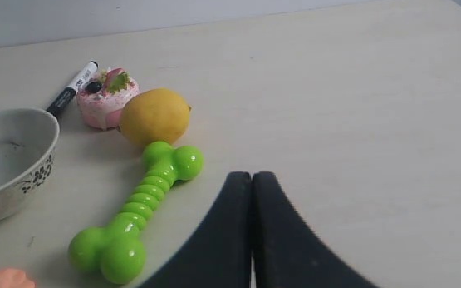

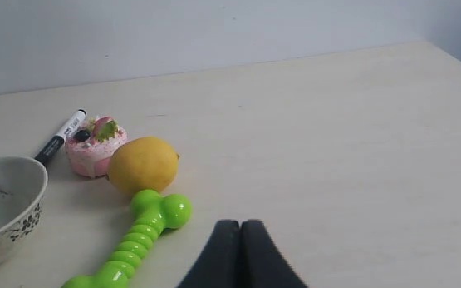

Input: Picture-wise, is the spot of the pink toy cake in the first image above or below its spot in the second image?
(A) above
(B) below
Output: A
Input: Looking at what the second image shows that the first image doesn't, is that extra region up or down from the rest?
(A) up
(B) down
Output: A
